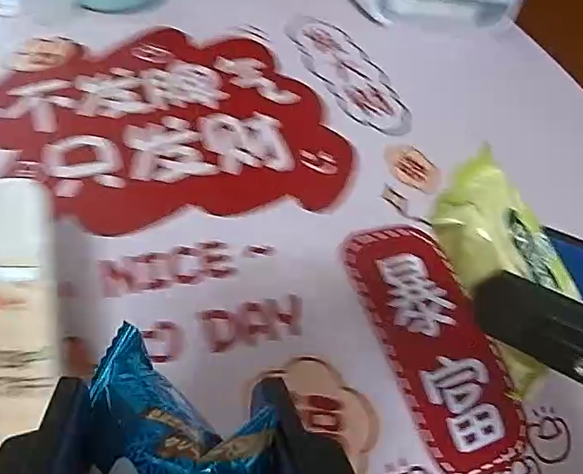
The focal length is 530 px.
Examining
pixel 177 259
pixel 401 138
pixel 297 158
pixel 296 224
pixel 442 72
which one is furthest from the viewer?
pixel 442 72

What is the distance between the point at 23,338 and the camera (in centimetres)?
22.8

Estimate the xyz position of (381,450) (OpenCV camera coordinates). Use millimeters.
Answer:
(63, 133, 313)

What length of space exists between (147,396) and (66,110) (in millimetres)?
415

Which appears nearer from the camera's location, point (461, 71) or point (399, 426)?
point (399, 426)

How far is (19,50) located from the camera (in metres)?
0.507

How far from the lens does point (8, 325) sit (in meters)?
0.228

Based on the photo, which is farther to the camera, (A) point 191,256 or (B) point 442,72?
(B) point 442,72

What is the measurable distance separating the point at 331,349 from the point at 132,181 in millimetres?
207

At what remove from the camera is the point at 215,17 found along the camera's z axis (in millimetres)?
600

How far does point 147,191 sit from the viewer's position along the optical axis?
40.5cm

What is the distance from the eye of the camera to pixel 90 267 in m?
0.352

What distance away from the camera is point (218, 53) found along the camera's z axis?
1.803 feet

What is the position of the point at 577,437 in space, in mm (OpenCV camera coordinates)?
(232, 146, 344)

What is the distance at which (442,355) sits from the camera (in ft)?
1.198

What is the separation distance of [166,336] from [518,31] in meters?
0.753

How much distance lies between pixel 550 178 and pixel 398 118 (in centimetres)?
18.4

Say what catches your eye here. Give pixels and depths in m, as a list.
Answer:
- blue snack packet (157,409): 0.107 m
- pink table (464,67): 0.633 m
